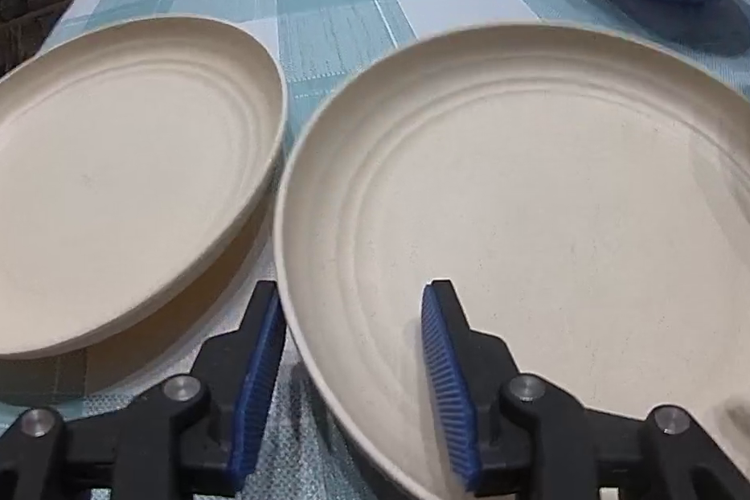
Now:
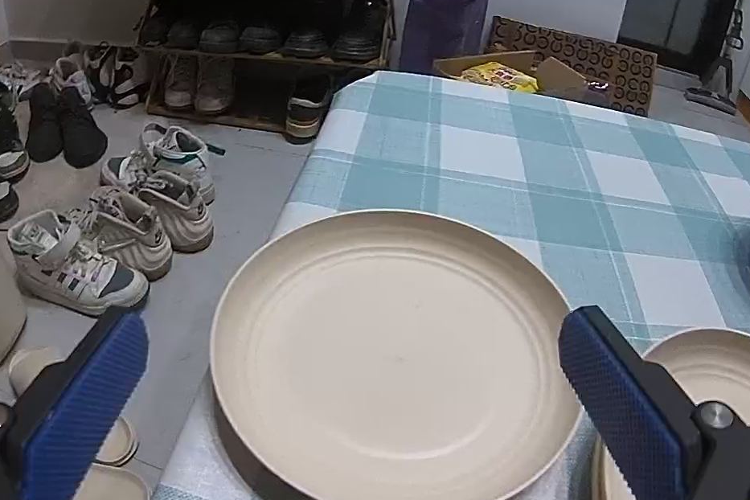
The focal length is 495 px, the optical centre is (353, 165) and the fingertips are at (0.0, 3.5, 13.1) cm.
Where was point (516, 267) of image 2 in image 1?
[216, 37]
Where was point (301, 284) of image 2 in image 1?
out of view
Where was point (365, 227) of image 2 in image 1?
[60, 66]
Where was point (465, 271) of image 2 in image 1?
[166, 66]
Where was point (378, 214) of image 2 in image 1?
[72, 45]
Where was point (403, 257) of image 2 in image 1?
[100, 80]
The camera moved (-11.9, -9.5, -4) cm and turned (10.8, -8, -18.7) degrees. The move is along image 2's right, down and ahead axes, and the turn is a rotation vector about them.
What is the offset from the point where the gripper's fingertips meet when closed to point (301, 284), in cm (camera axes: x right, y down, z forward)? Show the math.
Same point in image 1: out of view, so can't triangulate
Depth by eye ≈ 28.4 cm
Right of the camera ≈ -3.1 cm
Down from the camera ≈ 7.0 cm
Offset = (right, down, depth) - fingertips = (-3.1, 7.0, 28.4) - (0.0, 3.5, 13.1) = (-3.1, 3.5, 15.3) cm
Between the fingers? no
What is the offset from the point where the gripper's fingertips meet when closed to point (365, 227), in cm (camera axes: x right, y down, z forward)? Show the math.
Same point in image 1: (60, 66)
Lens distortion: too large to triangulate
Depth by eye ≈ 31.6 cm
Right of the camera = (x - centre x) × depth / focal length = (365 - 353) × 31.6 / 495 = 0.8 cm
Down from the camera = (y - centre y) × depth / focal length = (227 - 165) × 31.6 / 495 = 4.0 cm
Offset = (right, down, depth) - fingertips = (0.8, 4.0, 31.6) - (0.0, 3.5, 13.1) = (0.8, 0.5, 18.5) cm
Between the fingers? no
